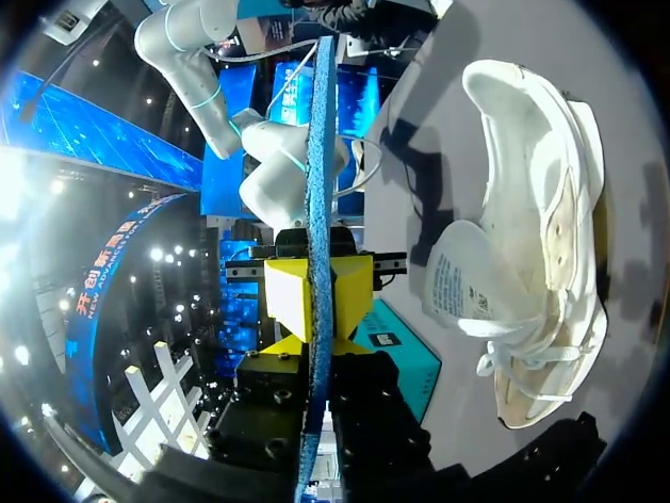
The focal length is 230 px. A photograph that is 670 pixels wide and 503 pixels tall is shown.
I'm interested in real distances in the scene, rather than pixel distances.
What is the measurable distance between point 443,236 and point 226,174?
94.00 inches

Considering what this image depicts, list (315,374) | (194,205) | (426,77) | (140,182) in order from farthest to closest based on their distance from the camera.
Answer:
(194,205), (140,182), (426,77), (315,374)

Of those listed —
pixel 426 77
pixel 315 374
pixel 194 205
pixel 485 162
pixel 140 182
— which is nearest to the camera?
pixel 315 374

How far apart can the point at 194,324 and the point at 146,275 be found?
2.33m

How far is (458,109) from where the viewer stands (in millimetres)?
256

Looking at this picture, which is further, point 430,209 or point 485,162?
point 430,209

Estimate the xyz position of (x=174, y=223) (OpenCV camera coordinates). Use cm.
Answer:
(-387.7, -68.0, 442.4)

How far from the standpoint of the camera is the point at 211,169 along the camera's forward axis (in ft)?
6.54

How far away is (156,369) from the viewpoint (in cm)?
351.8

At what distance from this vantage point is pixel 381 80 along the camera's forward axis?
6.464ft

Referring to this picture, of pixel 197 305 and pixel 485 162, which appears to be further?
pixel 197 305

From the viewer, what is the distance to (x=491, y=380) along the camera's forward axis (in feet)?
0.63

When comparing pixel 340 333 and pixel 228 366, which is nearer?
pixel 340 333

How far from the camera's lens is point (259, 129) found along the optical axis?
40.7 centimetres

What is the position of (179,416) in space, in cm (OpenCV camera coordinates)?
(-372.5, 404.1, 336.2)

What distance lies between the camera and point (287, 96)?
6.495 ft

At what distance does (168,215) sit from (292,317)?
5.71 meters

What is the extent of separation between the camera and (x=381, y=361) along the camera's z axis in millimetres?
73

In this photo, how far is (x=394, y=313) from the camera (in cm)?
54.3

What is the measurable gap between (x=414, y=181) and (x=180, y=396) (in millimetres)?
6300

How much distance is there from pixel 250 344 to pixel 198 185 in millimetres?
4717

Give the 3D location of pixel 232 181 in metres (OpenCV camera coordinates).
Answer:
(-1.039, -0.713, 2.060)
